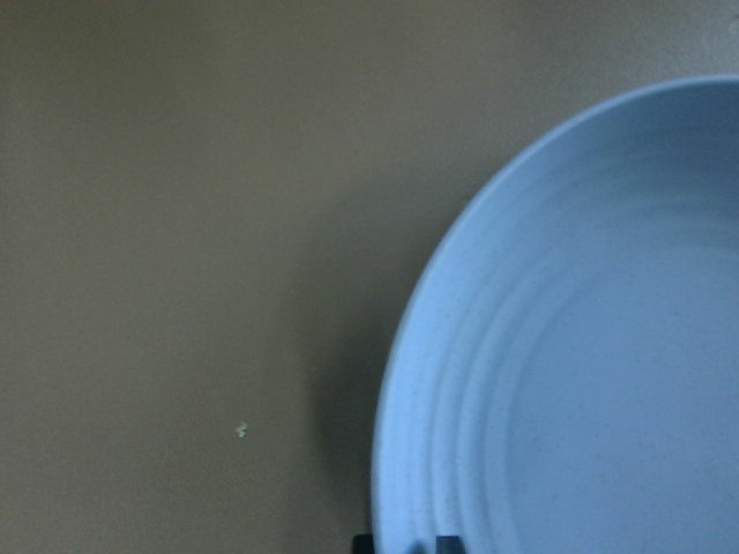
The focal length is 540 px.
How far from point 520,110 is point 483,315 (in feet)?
0.232

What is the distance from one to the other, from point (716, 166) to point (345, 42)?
12.3 centimetres

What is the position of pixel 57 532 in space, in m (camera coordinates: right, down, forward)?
(-0.087, 0.070, 0.149)

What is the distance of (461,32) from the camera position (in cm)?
17.6

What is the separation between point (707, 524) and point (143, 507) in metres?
0.169

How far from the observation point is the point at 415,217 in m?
0.169

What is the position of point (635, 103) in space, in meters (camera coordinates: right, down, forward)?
(0.076, -0.050, 0.153)

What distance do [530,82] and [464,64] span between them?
2.3 cm

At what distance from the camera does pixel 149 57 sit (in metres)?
0.163

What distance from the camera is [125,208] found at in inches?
6.23

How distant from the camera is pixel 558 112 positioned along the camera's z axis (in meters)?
0.178

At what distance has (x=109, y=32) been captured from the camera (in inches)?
6.37

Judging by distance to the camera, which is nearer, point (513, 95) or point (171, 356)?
point (171, 356)

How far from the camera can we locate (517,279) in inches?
6.34

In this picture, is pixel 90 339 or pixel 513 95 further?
pixel 513 95

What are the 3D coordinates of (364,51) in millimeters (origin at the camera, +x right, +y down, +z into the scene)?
(-2, -73, 171)

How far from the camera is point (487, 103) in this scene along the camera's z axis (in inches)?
6.89

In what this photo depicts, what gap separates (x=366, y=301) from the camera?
0.165 meters

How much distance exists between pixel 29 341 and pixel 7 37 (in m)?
0.090

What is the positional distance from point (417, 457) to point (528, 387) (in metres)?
0.041
